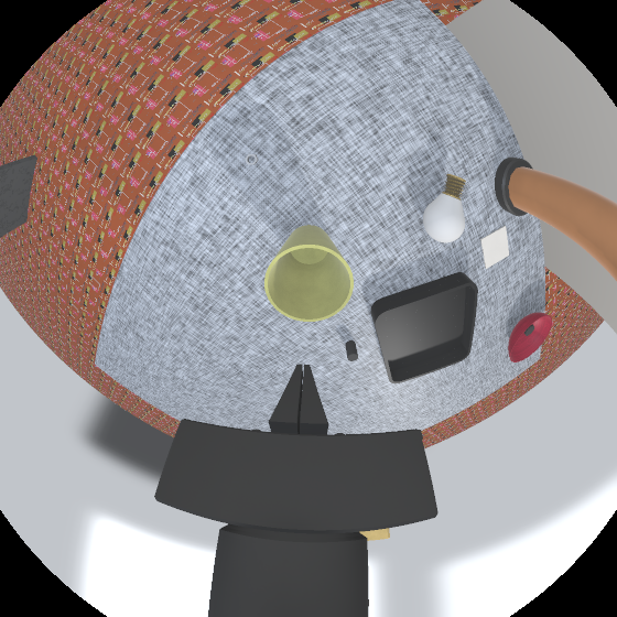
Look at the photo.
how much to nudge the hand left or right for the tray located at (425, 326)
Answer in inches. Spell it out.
right by eight inches
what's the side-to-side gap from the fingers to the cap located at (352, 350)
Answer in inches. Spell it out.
right by three inches
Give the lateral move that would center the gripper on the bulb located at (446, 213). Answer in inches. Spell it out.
right by six inches
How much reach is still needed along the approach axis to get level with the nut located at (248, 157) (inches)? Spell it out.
seven inches
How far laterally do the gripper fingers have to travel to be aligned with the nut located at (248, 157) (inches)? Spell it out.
left by three inches
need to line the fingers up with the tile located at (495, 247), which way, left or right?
right
